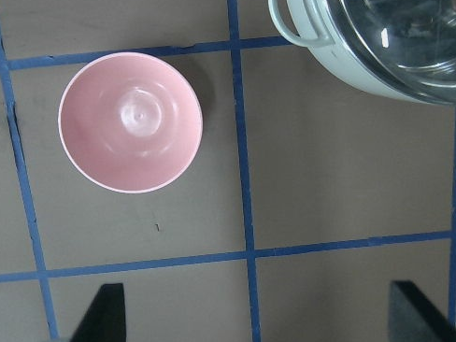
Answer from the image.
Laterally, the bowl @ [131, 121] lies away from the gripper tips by 11 centimetres to the left.
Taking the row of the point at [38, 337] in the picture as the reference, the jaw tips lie above it.
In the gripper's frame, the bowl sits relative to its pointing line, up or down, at 4 centimetres up.
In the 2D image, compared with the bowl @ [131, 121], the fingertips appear lower.
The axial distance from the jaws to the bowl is 30 centimetres.
